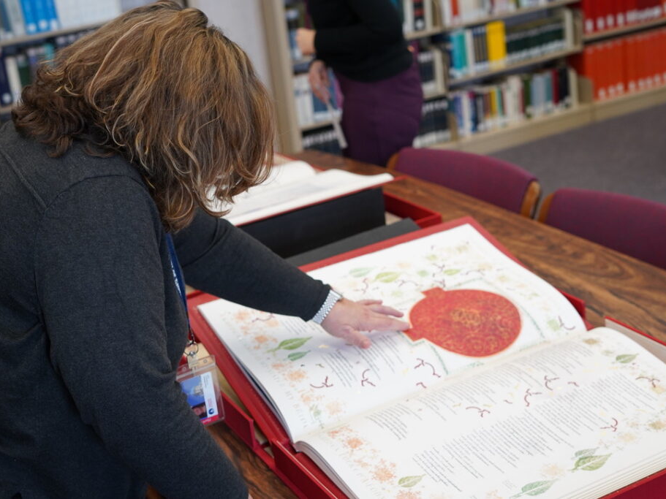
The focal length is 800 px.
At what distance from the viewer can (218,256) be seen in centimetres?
123

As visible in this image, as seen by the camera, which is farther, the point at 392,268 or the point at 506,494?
the point at 392,268

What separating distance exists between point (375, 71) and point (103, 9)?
2.04 meters

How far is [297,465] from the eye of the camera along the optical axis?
1009mm

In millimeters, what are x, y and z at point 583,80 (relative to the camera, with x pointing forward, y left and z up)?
(5325, -1660, 1123)

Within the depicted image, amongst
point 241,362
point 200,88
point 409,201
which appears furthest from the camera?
point 409,201

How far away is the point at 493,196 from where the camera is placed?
2.09 metres

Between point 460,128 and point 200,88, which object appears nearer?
point 200,88

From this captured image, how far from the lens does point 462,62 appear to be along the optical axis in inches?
194

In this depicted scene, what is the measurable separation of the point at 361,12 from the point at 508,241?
1.07 m

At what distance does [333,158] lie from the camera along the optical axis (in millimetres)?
2484

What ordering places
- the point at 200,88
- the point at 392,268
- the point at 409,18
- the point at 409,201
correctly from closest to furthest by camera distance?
the point at 200,88, the point at 392,268, the point at 409,201, the point at 409,18

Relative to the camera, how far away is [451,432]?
1.03 m

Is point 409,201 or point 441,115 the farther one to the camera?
point 441,115

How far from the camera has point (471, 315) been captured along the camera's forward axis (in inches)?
51.3

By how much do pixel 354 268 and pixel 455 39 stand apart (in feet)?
11.9

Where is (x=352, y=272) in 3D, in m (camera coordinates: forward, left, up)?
(1.49, -0.04, -0.04)

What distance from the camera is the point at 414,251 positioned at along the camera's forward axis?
1527 mm

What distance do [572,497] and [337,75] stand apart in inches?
82.0

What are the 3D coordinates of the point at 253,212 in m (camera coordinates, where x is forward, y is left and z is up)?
(1.67, 0.17, 0.08)

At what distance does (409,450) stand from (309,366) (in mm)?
249

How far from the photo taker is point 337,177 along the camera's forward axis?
1867 mm

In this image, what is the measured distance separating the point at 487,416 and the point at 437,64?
13.3ft
